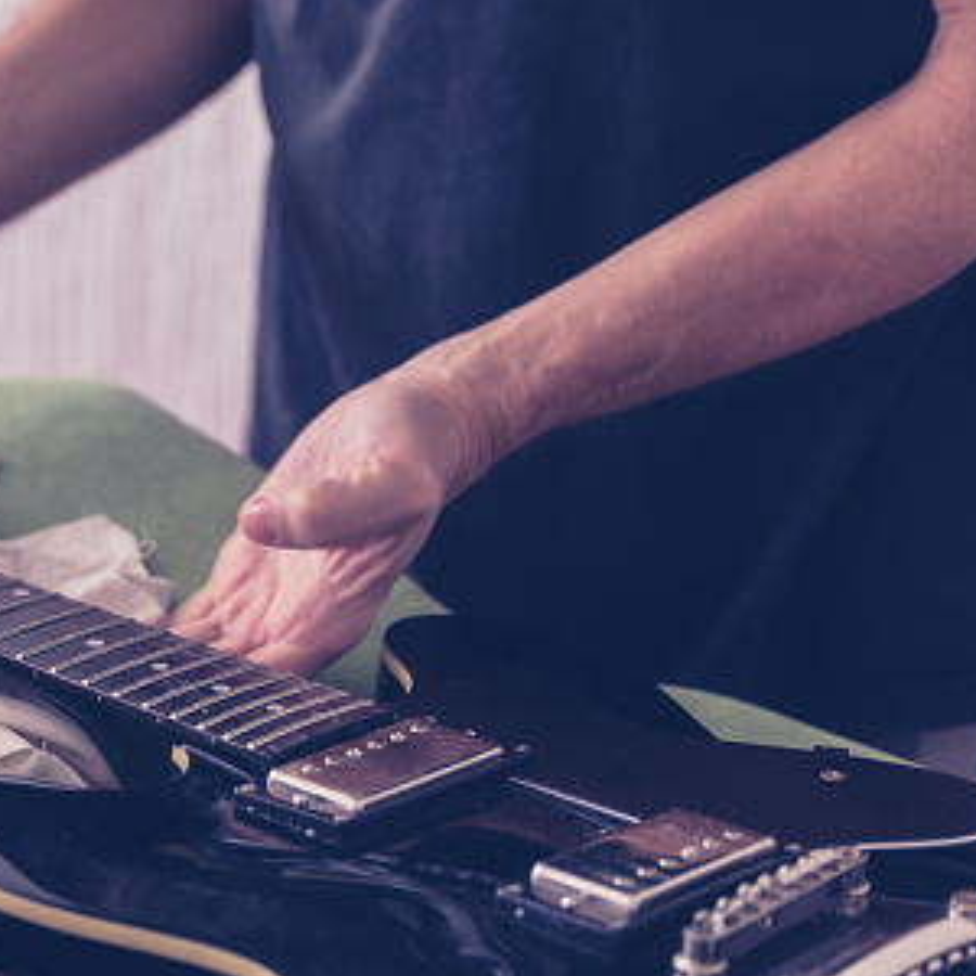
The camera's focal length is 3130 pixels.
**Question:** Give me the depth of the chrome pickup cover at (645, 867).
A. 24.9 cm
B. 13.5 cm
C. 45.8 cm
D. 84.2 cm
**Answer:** D

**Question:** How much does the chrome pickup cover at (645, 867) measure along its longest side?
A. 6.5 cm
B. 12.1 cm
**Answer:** A

